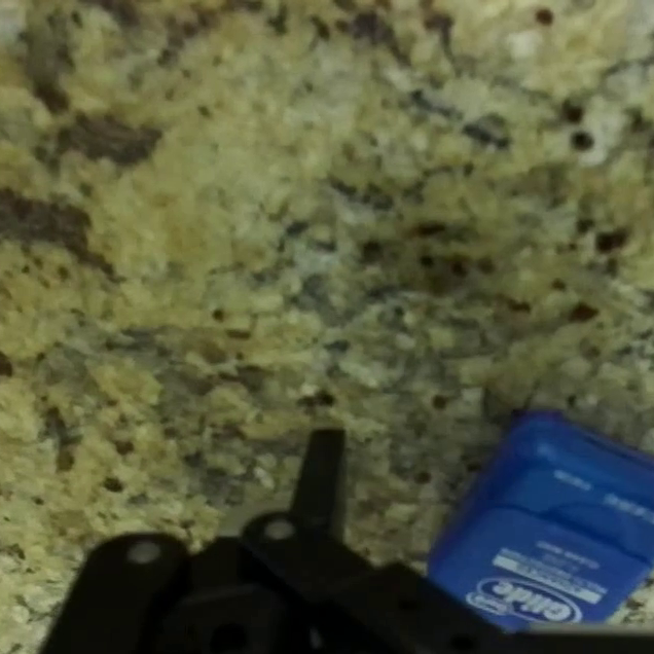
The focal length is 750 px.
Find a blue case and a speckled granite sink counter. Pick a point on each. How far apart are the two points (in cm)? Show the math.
Blue case: pixel (572, 519), depth ~ 14.7 cm
Speckled granite sink counter: pixel (170, 257), depth ~ 14.3 cm
Difference in the image plane ~ 9.2 cm
Depth difference = 14.7 - 14.3 = 0.4 cm
Straight-line distance = sqrt(difference in the image plane**2 + depth difference**2) = sqrt(9.2**2 + 0.4**2) = 9.2 cm
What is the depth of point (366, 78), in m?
0.124
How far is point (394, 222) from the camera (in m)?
0.137
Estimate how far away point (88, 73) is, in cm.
12.7
